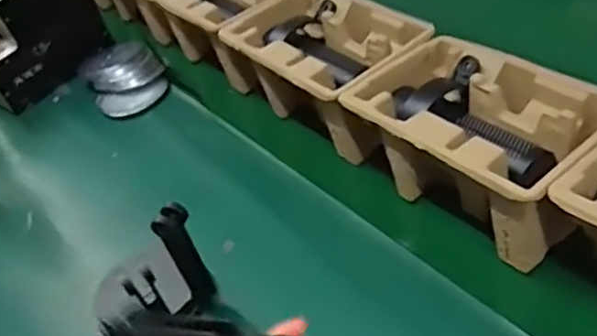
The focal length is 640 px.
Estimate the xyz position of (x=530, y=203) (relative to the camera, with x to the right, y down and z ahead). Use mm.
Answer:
(175, 27, 470)

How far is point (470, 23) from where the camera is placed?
1.129 metres

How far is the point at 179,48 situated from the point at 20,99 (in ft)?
0.750

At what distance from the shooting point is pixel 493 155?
19.49 inches

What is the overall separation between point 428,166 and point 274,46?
0.220m

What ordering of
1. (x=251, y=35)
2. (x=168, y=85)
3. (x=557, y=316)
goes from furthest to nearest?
1. (x=168, y=85)
2. (x=251, y=35)
3. (x=557, y=316)

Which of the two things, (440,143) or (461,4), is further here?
(461,4)

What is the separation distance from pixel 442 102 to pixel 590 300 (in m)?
0.212

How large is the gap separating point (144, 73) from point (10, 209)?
25.3cm

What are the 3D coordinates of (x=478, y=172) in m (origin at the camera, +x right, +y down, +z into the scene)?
(0.139, 0.003, 0.487)

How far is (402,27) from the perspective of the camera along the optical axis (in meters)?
0.676

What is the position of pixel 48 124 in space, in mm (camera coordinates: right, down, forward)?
(-340, -59, 903)

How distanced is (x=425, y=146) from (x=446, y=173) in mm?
95

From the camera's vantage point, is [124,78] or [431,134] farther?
[124,78]

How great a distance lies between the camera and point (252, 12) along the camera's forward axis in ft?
2.560

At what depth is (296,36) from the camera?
2.466ft

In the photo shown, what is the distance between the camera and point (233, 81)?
2.733 feet

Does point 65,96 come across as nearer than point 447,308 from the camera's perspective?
No

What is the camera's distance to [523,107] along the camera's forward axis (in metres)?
0.576

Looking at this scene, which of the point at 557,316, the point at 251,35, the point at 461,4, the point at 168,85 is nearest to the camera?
the point at 557,316

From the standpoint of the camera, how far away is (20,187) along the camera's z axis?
0.805 m

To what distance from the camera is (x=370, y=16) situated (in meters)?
0.705

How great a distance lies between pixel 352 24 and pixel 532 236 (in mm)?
332
